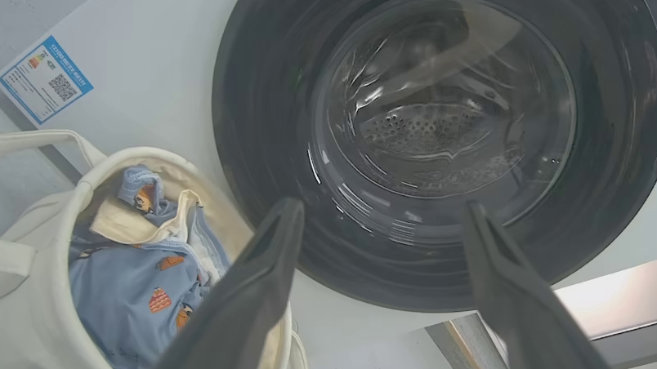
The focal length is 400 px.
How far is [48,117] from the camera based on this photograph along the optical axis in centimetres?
53.9

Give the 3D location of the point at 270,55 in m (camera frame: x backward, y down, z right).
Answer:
(-0.416, -0.129, -0.058)

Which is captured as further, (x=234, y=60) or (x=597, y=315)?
(x=597, y=315)

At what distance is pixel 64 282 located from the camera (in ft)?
1.10

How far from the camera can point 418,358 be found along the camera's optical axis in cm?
145.1

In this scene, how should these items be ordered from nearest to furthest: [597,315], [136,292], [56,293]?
[56,293] → [136,292] → [597,315]

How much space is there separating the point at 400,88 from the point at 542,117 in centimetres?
16.6

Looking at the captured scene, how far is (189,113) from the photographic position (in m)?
0.49

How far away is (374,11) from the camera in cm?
40.1

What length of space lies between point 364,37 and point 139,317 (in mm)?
346

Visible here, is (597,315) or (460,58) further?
(597,315)

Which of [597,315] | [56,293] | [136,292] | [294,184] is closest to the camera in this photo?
[56,293]

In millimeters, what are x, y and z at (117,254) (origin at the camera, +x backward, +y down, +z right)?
(-433, 68, -204)

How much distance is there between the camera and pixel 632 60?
13.52 inches

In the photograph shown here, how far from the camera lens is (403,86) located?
46.9 centimetres

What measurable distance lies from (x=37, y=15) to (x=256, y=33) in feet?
1.48

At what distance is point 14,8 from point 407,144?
59.3 cm

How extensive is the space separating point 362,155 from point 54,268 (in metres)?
0.32

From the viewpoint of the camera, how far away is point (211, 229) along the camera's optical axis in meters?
0.54

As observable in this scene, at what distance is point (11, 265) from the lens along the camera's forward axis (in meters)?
0.34

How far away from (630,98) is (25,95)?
2.234 feet

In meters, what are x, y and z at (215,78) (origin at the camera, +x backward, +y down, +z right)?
(-0.435, -0.109, -0.115)

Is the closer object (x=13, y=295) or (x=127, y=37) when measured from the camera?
(x=13, y=295)
